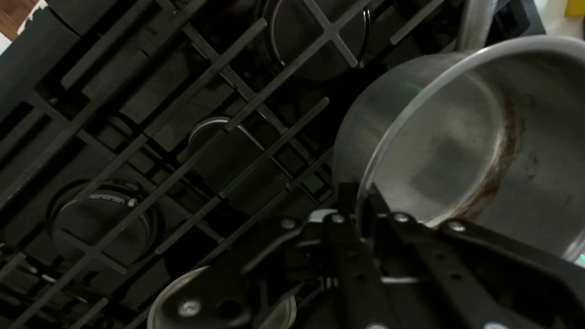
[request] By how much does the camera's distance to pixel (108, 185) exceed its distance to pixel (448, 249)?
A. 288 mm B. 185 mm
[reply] A.
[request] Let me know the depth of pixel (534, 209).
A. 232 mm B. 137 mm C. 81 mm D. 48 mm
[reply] A.
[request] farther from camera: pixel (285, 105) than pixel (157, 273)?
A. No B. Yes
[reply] A.
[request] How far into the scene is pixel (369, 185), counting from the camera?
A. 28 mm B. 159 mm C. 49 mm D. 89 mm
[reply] B.
